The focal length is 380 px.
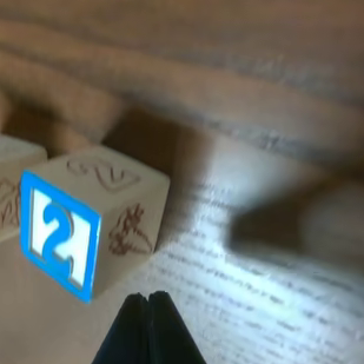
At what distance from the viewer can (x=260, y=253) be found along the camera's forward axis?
0.10 m

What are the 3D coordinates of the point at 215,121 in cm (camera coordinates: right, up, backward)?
(0.8, 1.5, -9.9)

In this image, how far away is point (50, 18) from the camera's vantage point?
11.8 cm

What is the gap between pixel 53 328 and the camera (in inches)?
6.83

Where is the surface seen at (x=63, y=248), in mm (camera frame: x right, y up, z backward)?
(-31, -17, -98)

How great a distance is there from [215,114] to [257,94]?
0.01m

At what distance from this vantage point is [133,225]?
10.3 cm

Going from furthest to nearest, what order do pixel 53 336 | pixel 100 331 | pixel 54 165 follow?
1. pixel 53 336
2. pixel 100 331
3. pixel 54 165

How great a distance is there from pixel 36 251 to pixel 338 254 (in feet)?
0.26

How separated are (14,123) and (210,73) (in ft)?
0.28

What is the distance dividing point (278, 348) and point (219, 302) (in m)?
0.02

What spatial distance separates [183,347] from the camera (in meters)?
0.07

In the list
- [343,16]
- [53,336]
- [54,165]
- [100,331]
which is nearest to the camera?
[343,16]

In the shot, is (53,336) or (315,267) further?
(53,336)

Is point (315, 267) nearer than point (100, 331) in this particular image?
Yes

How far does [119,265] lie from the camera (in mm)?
104

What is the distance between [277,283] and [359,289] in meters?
0.02

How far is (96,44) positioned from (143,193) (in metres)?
0.05

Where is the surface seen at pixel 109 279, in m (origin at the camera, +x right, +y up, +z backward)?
(-0.020, -0.026, -0.102)

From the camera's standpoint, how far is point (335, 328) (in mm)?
99

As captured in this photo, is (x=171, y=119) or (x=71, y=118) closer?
(x=171, y=119)

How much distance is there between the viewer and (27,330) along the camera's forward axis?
0.618 feet

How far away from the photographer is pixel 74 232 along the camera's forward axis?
94 mm
